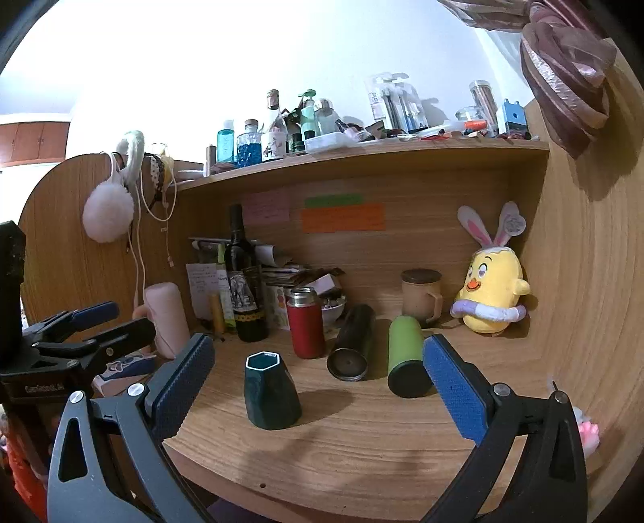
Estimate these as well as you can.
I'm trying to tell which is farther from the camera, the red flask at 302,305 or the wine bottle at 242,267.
The wine bottle.
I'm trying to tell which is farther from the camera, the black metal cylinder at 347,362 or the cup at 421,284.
The cup.
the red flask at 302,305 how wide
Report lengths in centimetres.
Roughly 6 cm.
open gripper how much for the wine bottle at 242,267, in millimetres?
Roughly 69 mm.
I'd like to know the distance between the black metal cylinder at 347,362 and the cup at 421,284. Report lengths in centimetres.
Roughly 23 cm.
